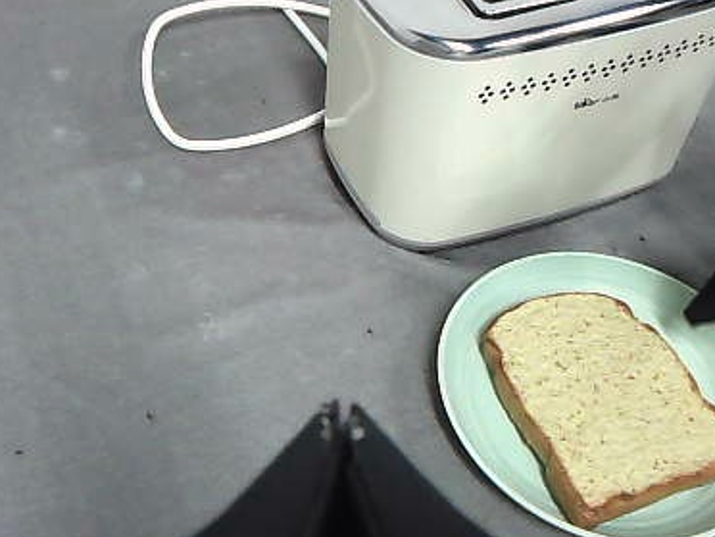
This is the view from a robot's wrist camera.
The additional distance from the camera to the point at [141, 24], beyond the point at [519, 280], is 18 cm.
The point at [314, 303] and the point at [141, 24] are 34 cm apart.
Checking the point at [641, 524] against the point at [314, 303], the farther from the camera turns out to be the point at [314, 303].
In this image, the depth of the point at [93, 462] is roughly 49 cm.
The distance between the camera and the point at [443, 353] comes out to 53 cm.
The point at [443, 35] appears at a camera distance of 46 cm.
The estimated distance from the point at [93, 462] to the point at [519, 280] is 29 cm.
The point at [443, 35] and the point at [443, 353] are 19 cm apart.
